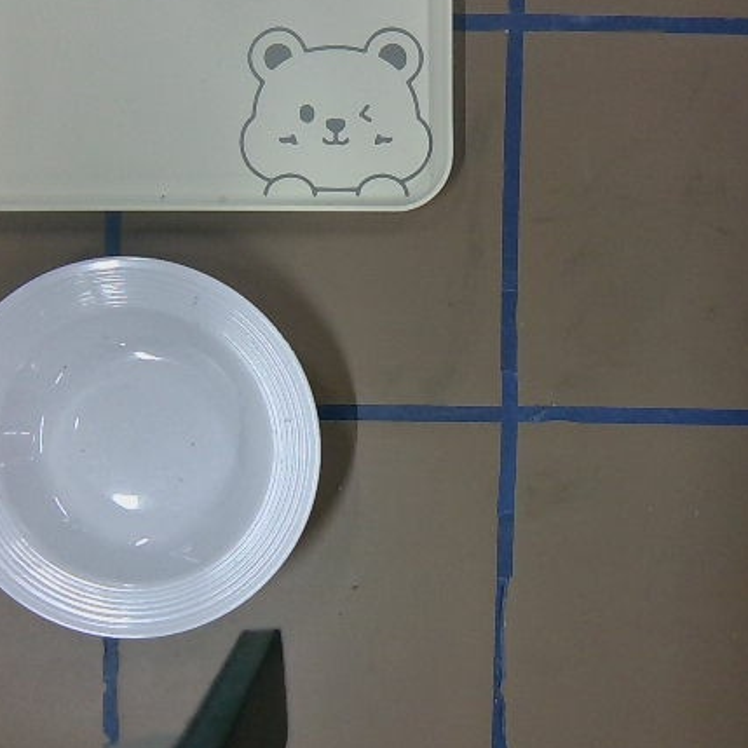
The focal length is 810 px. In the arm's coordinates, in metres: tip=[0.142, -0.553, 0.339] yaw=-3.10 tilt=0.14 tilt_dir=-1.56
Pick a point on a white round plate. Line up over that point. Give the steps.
White round plate: pixel (131, 421)
Where the gripper would land: (485, 457)
Offset right in the picture ≈ -0.217 m
Offset up in the picture ≈ 0.029 m
Picture right, in the arm's axes = (cos(yaw), sin(yaw)) = (cos(-3.10), sin(-3.10)) = (-0.999, -0.042)
Picture up, in the arm's axes = (-sin(yaw), cos(yaw)) = (0.042, -0.999)
Move = offset right × picture right + offset up × picture up = -0.217 × (-0.999, -0.042) + 0.029 × (0.042, -0.999) = (0.218, -0.020) m
Goal = tip + move = (0.142, -0.553) + (0.218, -0.020) = (0.360, -0.573) m
Distance to move = √(0.218² + (-0.020)²) = 0.219 m
Already lined up (within 0.02 m)? 0.219 ≥ 0.02, so no
